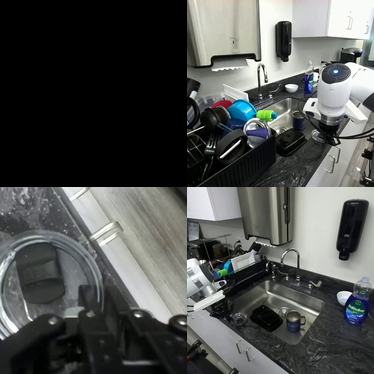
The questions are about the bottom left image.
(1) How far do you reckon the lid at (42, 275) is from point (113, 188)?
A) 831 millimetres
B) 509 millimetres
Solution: A
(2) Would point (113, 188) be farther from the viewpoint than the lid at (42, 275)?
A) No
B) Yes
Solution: B
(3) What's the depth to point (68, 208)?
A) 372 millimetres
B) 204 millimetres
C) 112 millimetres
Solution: B
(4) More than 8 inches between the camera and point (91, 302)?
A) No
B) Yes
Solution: A
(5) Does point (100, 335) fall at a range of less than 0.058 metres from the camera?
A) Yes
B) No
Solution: B
